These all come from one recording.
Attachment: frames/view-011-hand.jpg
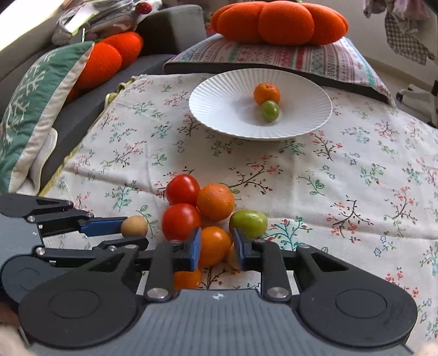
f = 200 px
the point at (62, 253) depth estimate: 10.7 centimeters.
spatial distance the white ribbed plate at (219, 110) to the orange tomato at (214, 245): 21.2 centimeters.
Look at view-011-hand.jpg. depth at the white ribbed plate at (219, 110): 29.7 centimeters.
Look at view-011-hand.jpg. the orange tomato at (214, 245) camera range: 16.4 centimeters.
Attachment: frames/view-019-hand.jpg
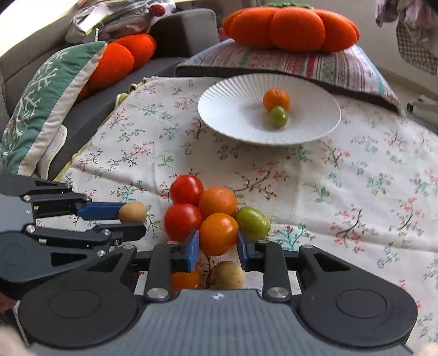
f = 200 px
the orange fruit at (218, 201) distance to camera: 19.0 centimeters.
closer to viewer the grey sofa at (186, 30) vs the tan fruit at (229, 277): The tan fruit.
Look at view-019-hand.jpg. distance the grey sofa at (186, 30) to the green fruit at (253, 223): 63.6 centimeters.
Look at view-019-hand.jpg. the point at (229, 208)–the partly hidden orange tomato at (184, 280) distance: 7.8 centimeters.
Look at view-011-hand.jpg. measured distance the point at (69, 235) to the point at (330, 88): 51.7 centimeters.
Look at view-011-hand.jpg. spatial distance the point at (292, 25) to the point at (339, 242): 39.7 centimeters.
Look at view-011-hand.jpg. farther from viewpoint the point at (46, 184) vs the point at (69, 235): The point at (46, 184).
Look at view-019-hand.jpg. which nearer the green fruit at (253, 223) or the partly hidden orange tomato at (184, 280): The partly hidden orange tomato.
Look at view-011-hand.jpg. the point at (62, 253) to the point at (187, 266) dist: 9.8 centimeters.
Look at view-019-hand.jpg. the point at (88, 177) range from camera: 28.6 centimeters.
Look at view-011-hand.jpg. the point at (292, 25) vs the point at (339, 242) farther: The point at (292, 25).
